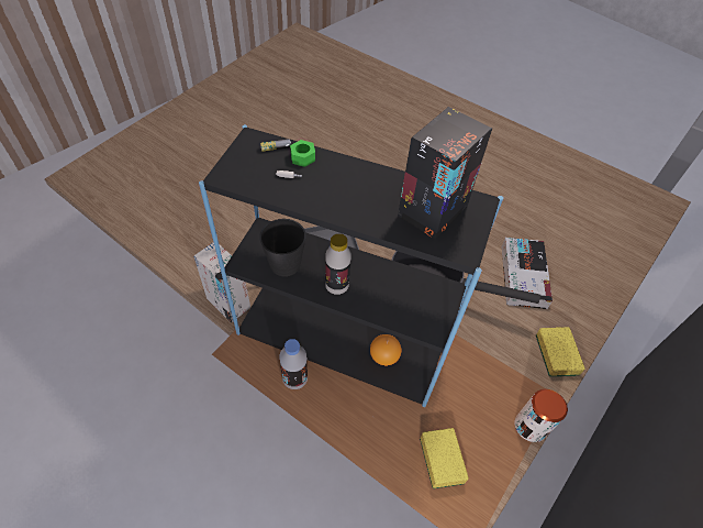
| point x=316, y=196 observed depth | 84.5 centimeters |
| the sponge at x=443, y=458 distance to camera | 106.6 centimeters |
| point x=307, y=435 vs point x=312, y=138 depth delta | 29.7 centimeters |
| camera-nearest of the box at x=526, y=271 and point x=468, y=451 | Point x=468, y=451 |
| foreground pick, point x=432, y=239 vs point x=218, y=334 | Point x=432, y=239 |
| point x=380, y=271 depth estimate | 106.1 centimeters |
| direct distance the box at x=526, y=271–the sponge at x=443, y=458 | 52.2 centimeters |
